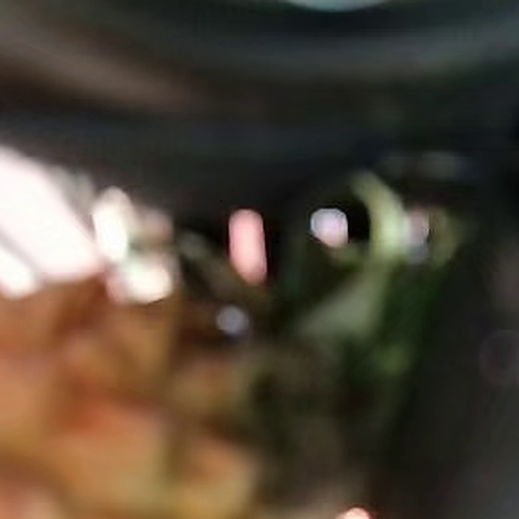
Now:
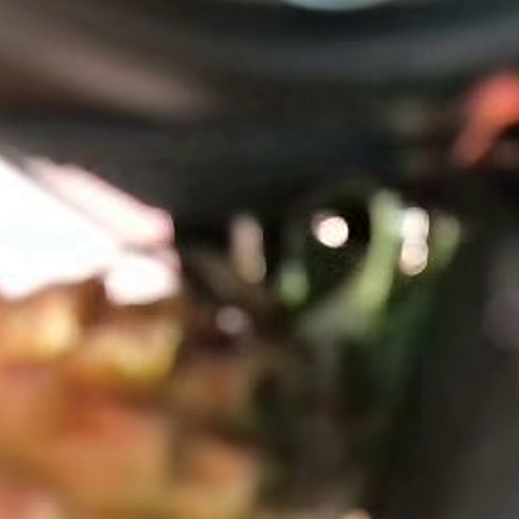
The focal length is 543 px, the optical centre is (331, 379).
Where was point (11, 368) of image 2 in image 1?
moved
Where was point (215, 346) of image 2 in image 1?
on the gripper
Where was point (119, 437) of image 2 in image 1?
moved
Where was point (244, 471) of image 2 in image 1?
moved
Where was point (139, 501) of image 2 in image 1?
moved
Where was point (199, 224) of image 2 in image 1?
on the gripper
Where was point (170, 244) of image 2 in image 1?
on the gripper
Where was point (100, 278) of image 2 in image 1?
on the gripper
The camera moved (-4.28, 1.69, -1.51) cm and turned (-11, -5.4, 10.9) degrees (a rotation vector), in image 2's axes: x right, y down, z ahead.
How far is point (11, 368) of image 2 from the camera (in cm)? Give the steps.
In image 1: it moved, so can't triangulate
Depth ≈ 6.5 cm
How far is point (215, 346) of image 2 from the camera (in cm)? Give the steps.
In image 1: it moves with the camera, so can't triangulate
Depth ≈ 7.8 cm
